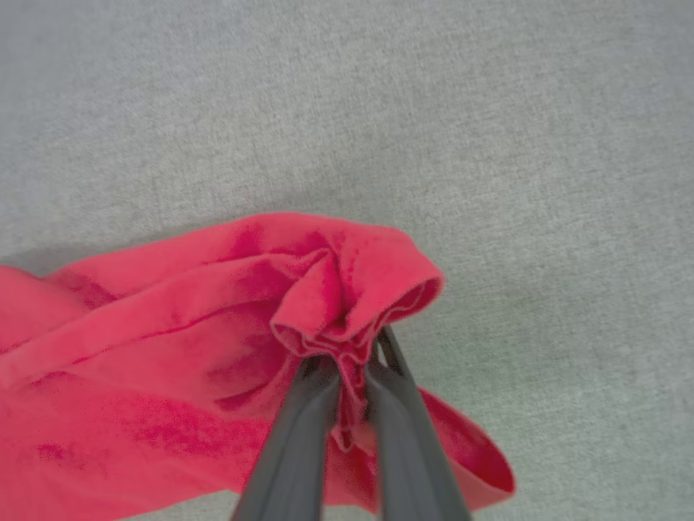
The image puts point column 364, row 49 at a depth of 20.2 cm.
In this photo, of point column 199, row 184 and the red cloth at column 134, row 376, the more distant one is point column 199, row 184.
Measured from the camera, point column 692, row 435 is 14.8 cm away.
